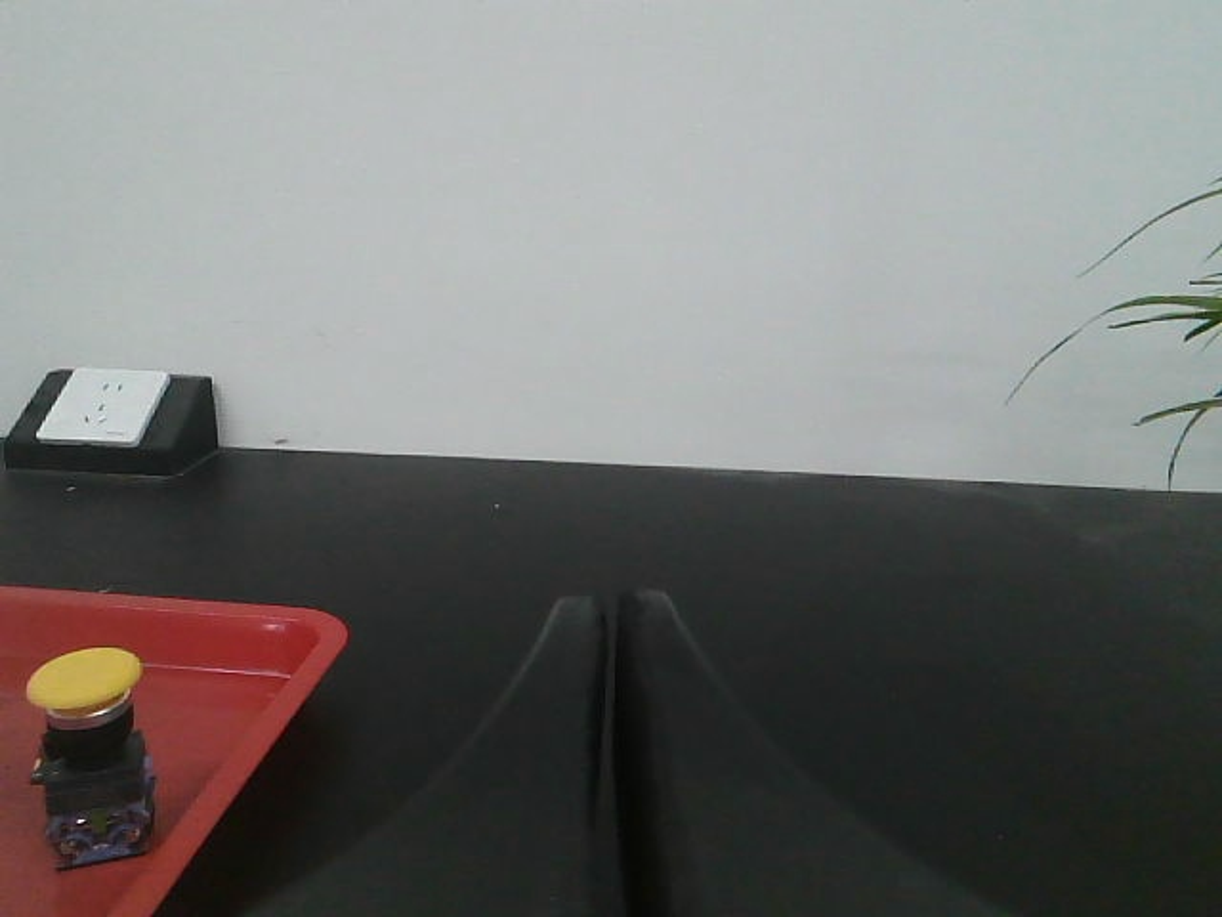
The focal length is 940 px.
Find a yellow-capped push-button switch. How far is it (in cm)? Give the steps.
Pixel: (86, 679)
Edges: (29, 681), (136, 681)
Apparent size = 136 - 29 = 107 px
True size ≈ 4.0 cm
Distance = focal length * true size / apparent size = 940 * 4.0 / 107 = 35.1 cm
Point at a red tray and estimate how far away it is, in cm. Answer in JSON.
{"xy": [231, 669], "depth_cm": 51.1}
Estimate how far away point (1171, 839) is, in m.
0.416
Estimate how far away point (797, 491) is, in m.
0.833
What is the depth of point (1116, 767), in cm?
46.6
